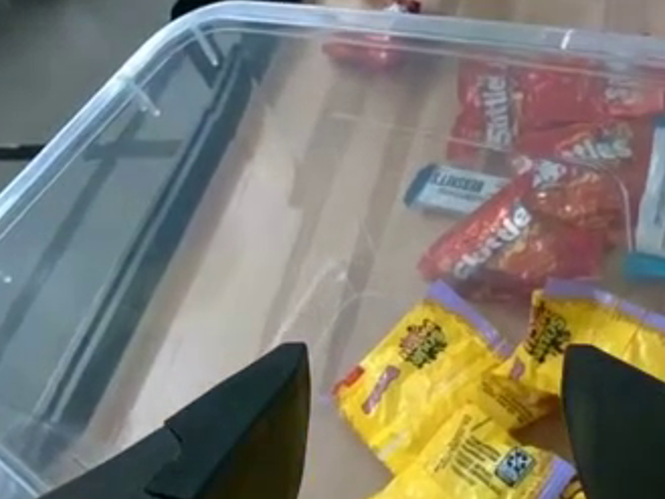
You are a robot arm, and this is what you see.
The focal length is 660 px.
Seen from the camera, point (x=298, y=158) lies at a depth of 17.1 in.
The range from the camera to point (x=31, y=295) is 10.4 in.
Point (x=340, y=344) lies at roughly 13.2 in from the camera.
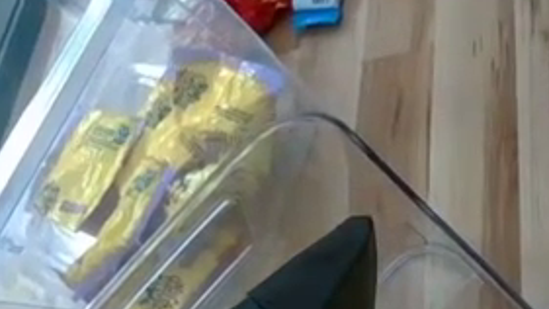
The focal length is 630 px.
Seen from the camera, point (x=505, y=251) lies at a depth of 10.1 in.
The range from the camera to point (x=151, y=169) is 14.5 in.
Point (x=381, y=292) lies at roughly 11.3 in from the camera.
